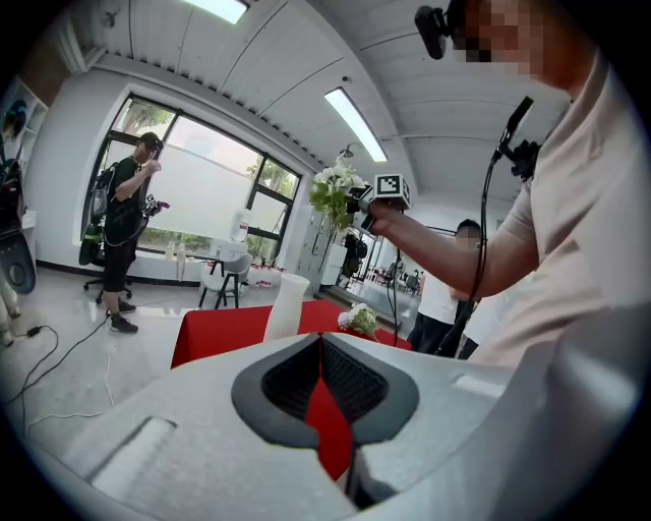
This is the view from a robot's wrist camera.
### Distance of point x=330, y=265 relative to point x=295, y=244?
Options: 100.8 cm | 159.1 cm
100.8 cm

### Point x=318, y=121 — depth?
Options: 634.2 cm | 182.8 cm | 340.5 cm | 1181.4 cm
182.8 cm

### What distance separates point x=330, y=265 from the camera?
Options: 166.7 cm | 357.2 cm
357.2 cm

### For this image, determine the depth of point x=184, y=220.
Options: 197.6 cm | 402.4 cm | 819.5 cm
197.6 cm

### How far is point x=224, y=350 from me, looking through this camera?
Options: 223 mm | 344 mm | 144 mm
344 mm

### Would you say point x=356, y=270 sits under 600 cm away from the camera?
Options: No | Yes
Yes

